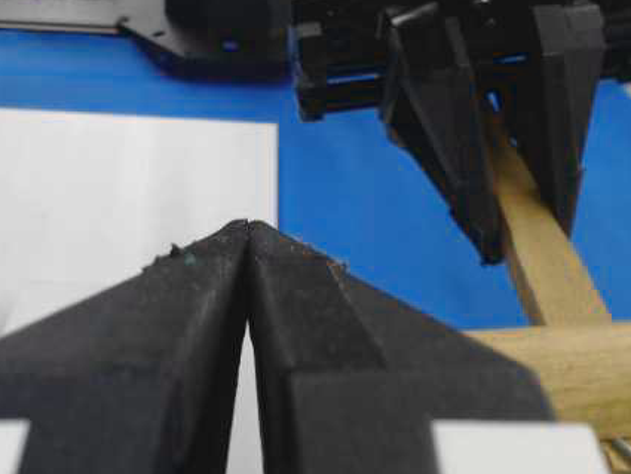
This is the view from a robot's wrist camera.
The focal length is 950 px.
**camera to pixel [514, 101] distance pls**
about 34.6 cm

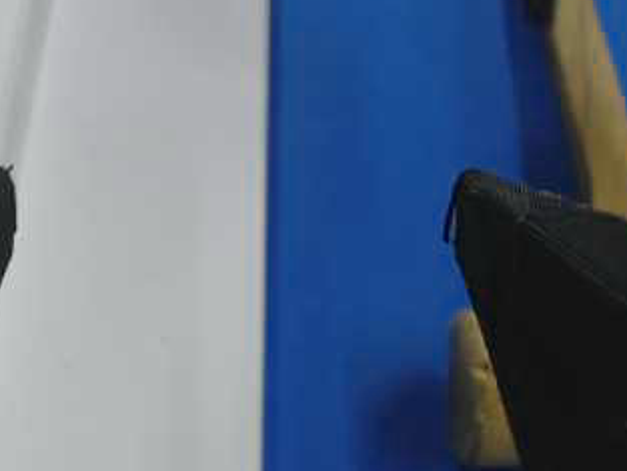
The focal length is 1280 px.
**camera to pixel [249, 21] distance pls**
about 45.4 cm

